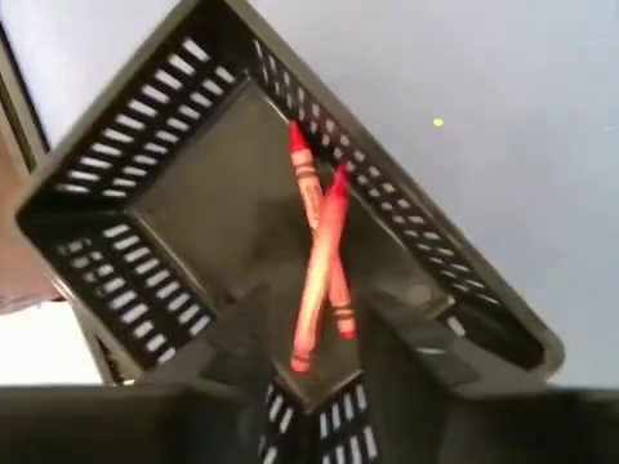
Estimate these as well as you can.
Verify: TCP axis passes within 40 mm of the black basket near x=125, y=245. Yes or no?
no
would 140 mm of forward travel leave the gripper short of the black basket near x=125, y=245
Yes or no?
no
